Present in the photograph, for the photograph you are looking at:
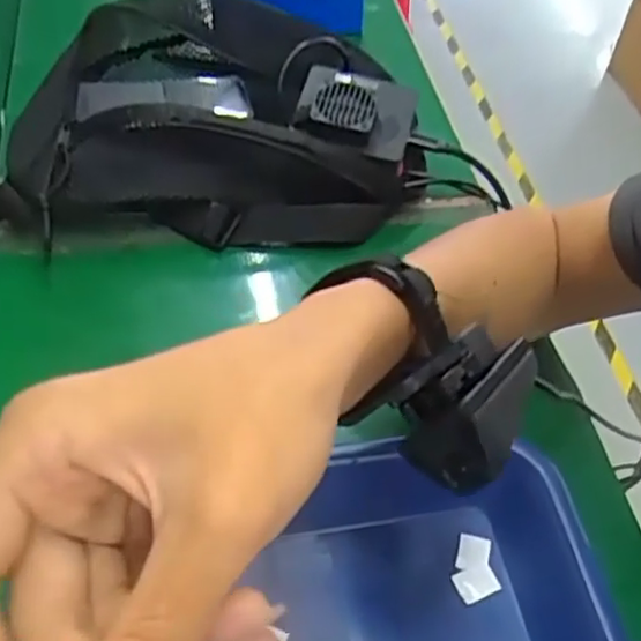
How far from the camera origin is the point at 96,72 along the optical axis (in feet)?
1.841

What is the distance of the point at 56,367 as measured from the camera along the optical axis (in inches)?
17.27

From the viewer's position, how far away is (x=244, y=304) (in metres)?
0.462

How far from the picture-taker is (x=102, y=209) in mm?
490

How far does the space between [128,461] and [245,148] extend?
33.2 centimetres

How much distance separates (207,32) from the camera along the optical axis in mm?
535

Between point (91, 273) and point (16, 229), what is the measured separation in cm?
6.7

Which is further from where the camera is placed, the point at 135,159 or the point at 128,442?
the point at 135,159

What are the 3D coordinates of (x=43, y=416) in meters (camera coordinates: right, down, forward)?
(-0.063, 0.022, 0.170)

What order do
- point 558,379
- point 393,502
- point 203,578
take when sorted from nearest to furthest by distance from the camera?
point 203,578, point 393,502, point 558,379

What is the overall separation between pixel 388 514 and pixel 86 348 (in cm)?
20.9

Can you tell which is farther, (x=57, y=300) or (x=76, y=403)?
(x=57, y=300)

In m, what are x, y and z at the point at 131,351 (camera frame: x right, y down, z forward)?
(-0.115, 0.020, 0.455)

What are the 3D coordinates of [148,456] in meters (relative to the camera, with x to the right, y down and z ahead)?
(-0.041, 0.033, 0.177)

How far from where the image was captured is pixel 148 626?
0.158 m

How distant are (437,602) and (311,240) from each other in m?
0.252

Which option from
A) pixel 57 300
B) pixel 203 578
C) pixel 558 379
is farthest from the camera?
pixel 57 300

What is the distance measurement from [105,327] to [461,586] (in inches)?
10.08

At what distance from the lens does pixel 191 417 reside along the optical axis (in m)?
0.177

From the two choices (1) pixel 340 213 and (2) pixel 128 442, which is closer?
(2) pixel 128 442

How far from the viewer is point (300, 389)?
0.193 metres

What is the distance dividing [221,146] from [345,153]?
80mm

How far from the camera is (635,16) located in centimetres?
204.3
